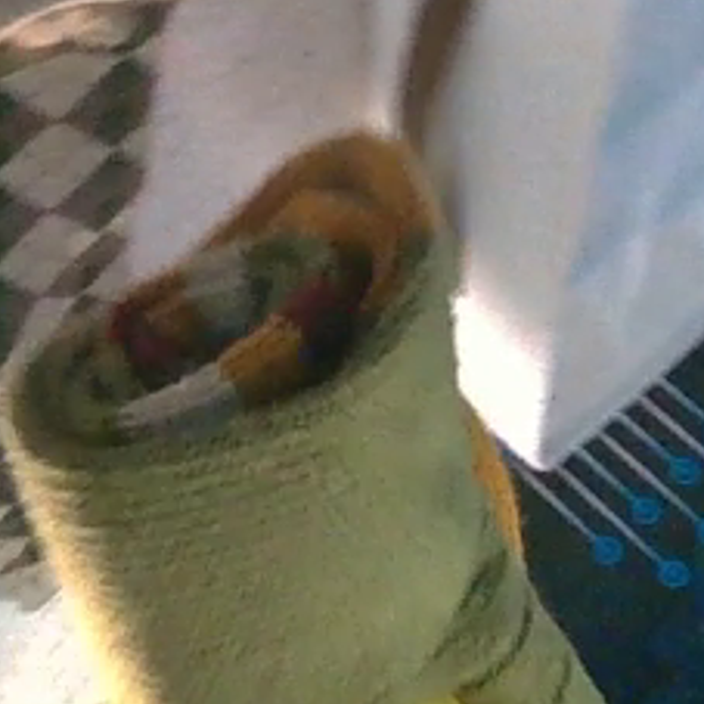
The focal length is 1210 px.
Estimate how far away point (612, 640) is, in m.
0.76
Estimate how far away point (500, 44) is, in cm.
32.3
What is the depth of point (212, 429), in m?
0.12
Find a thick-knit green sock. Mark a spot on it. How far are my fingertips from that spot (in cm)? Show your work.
Where the fingertips would meet: at (289, 680), depth ≈ 9.3 cm
Thick-knit green sock: at (289, 565), depth ≈ 12.8 cm
Ahead = object depth − fingertip depth = 12.8 − 9.3 = 3.5 cm
Right of the fingertips ≈ 0.1 cm
Down from the fingertips ≈ 0.1 cm
Total distance = √(ahead² + right² + down²) = √(3.5² + 0.1² + 0.1²) = 3.5 cm
